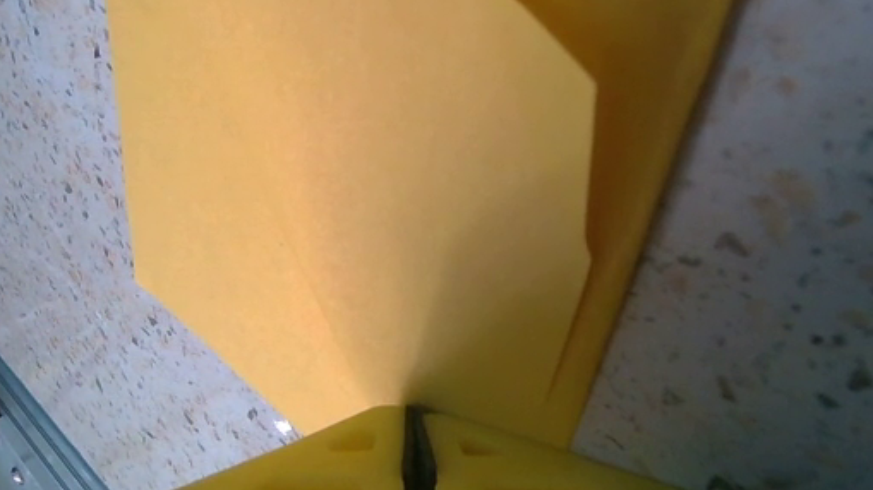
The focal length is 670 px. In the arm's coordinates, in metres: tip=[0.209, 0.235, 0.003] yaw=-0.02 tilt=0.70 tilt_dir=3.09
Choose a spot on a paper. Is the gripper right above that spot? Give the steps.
Paper: at (373, 38)
Going straight down, the gripper lands at: (422, 441)
Offset right in the image ≈ -0.004 m
Offset up in the image ≈ 0.055 m
Image right, in the arm's axes = (cos(yaw), sin(yaw)) = (cos(-0.02), sin(-0.02)) = (1.000, -0.020)
Image up, in the arm's axes = (-sin(yaw), cos(yaw)) = (0.020, 1.000)
Move = offset right * image right + offset up * image up = -0.004 * (1.000, -0.020) + 0.055 * (0.020, 1.000) = (-0.003, 0.055) m
Target = tip + move = (0.209, 0.235) + (-0.003, 0.055) = (0.206, 0.290) m
Distance to move = sqrt((-0.003)^2 + 0.055^2) = 0.055 m
Lined up (within 0.02 m)? 0.055 >= 0.02, so no
